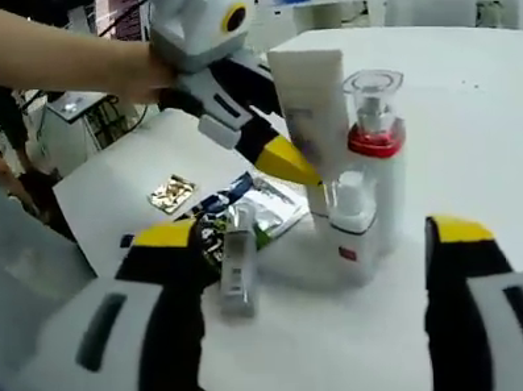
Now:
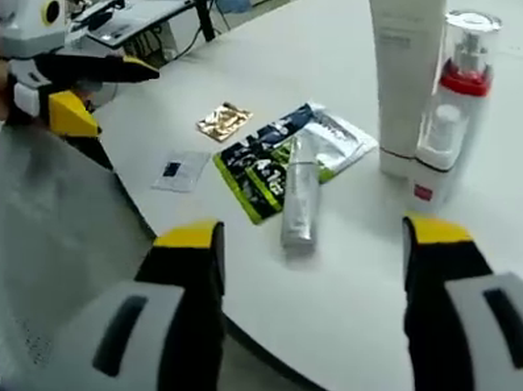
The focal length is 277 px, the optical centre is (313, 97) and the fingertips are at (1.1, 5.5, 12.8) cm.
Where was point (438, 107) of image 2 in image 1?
[341, 175]
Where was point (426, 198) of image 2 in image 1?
[351, 258]
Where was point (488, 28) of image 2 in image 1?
[389, 87]
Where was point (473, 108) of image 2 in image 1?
[384, 167]
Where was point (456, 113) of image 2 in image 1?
[359, 179]
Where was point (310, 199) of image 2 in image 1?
[246, 265]
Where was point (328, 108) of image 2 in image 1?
[267, 175]
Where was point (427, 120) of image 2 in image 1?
[331, 190]
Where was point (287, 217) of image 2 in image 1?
[224, 284]
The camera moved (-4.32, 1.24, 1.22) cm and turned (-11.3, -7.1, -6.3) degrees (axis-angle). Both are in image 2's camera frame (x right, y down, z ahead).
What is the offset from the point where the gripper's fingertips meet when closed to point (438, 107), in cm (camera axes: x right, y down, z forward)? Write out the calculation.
In image 1: (341, 175)
Lens distortion: too large to triangulate
Depth by eye: about 16.2 cm
Right of the camera: about 7.8 cm
Down from the camera: about 0.6 cm
Offset = (right, down, depth) - fingertips = (7.8, 0.6, 16.2) - (1.1, 5.5, 12.8) = (6.7, -4.9, 3.4) cm
Would closing now pinch that exact spot? no
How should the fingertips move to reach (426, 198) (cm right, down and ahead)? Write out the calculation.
In image 1: (351, 258)
Lens distortion: too large to triangulate
Depth by eye: about 18.4 cm
Right of the camera: about 8.4 cm
Down from the camera: about 7.5 cm
Offset = (right, down, depth) - fingertips = (8.4, 7.5, 18.4) - (1.1, 5.5, 12.8) = (7.3, 2.0, 5.6) cm
Would closing now pinch that exact spot? no
